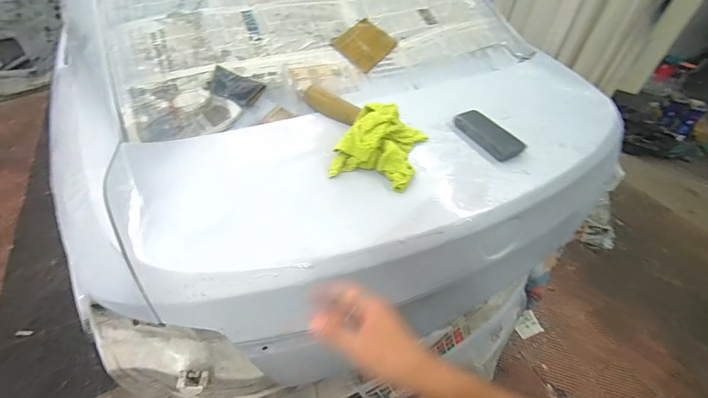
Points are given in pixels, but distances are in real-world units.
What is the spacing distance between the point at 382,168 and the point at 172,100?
445mm

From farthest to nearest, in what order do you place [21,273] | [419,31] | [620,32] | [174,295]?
[620,32] > [21,273] > [419,31] > [174,295]

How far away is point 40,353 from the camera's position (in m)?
1.292

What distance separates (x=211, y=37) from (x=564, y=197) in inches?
37.58

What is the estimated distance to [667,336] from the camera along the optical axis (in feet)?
4.610

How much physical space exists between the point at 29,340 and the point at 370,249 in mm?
1649

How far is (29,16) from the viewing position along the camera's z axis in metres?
1.887

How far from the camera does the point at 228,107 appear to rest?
0.656 metres

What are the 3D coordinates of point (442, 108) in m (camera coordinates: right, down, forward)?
(0.205, -0.209, 0.752)

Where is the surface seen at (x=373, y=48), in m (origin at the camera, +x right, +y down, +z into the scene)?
(0.048, -0.367, 0.795)

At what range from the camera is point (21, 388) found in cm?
122.5

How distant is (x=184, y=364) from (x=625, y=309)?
1807 mm

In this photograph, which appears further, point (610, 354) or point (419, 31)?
point (610, 354)

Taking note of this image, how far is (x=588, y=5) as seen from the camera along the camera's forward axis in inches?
83.98

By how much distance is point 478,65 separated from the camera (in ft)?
2.868

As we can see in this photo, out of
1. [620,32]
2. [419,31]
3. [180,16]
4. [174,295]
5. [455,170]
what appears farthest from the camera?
[620,32]

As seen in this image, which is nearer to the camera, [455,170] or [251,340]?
[251,340]

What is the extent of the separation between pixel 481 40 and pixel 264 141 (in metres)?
0.700

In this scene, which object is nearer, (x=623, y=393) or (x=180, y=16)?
(x=180, y=16)

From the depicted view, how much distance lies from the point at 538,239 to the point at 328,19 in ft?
2.835

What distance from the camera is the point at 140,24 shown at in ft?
2.275

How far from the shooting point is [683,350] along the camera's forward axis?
136.0 centimetres

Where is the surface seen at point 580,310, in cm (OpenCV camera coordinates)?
(106.0, 52.1, 152.1)
